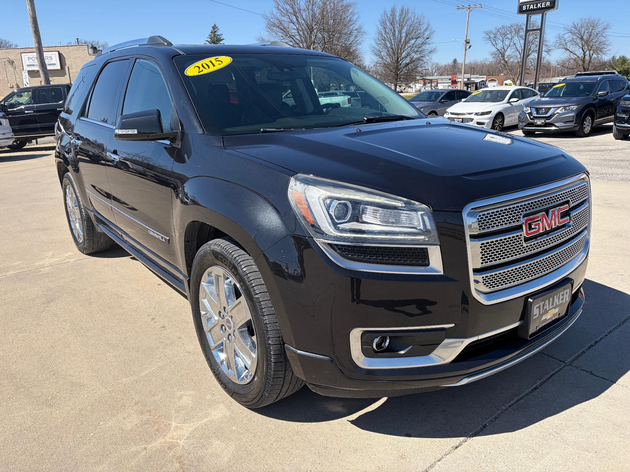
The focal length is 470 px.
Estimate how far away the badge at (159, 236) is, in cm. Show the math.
Endpoints: (147, 229), (169, 241)
True size ≈ 13.8 cm
Size in the image = √((169 - 147)² + (241 - 229)²) = 25 px
Depth = focal length × true size / size in the image = 470 × 13.8 / 25 = 259.4 cm
